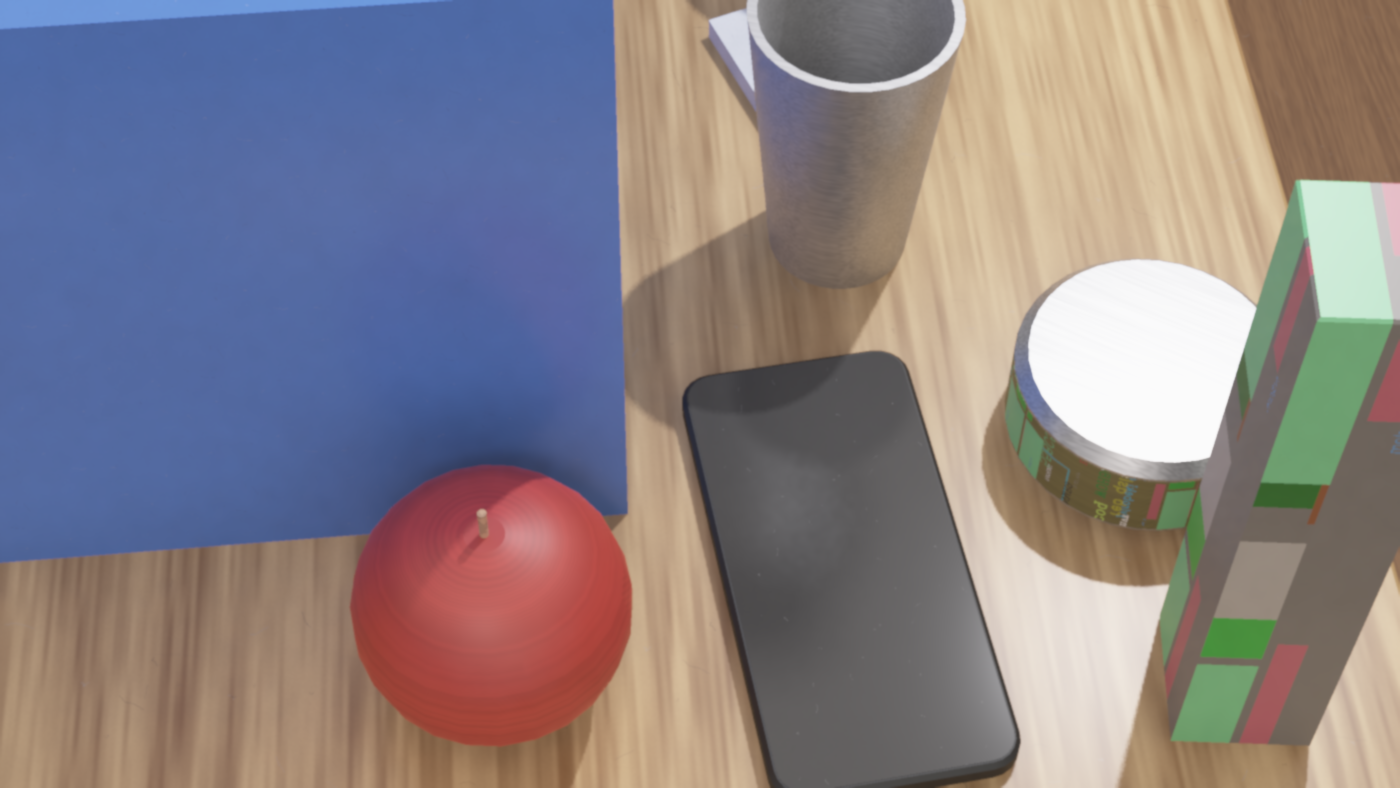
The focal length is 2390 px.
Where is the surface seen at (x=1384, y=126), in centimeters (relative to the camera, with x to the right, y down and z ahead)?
(56.7, -22.2, 198.1)

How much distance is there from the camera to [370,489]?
0.709 metres

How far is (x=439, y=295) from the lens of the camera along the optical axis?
0.639 metres

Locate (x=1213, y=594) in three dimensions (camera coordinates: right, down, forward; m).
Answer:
(0.136, 0.053, 0.633)

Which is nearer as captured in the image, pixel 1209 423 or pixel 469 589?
pixel 469 589

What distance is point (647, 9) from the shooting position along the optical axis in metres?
0.862

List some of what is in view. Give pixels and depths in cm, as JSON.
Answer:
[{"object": "cup", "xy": [845, 133], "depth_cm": 71.4}, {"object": "can", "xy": [1125, 387], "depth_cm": 71.9}]

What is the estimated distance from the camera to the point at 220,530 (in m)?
0.718

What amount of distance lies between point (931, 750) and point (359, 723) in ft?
0.539

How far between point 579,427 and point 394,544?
0.242ft

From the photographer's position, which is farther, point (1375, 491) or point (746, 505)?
point (746, 505)

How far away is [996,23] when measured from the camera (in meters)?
0.860

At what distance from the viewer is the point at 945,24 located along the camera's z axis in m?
0.728

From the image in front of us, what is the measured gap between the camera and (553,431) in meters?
0.694

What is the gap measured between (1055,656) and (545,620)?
0.162m

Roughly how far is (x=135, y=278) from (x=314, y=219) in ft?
0.170

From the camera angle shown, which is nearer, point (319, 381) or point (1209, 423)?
point (319, 381)

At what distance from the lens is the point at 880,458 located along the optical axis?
2.414ft
